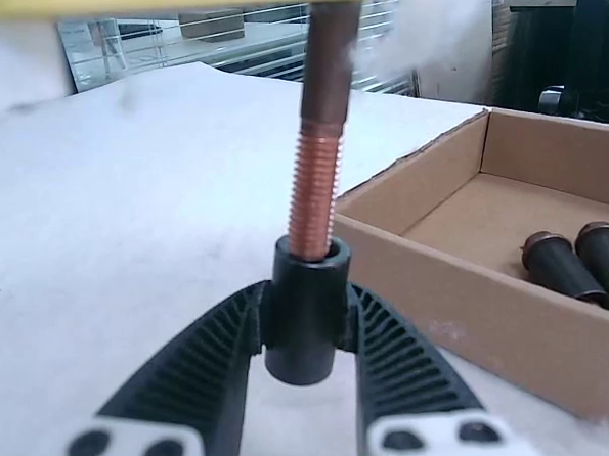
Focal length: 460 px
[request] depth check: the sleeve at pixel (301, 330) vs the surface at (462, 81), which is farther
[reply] The surface at (462, 81)
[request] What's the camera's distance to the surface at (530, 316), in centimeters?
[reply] 14.3 centimeters
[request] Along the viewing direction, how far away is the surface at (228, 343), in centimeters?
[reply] 9.8 centimeters
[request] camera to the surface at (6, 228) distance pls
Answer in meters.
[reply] 0.303 meters
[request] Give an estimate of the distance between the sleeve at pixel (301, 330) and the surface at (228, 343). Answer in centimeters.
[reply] 2.0 centimeters
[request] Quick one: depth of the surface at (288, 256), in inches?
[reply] 4.2 inches
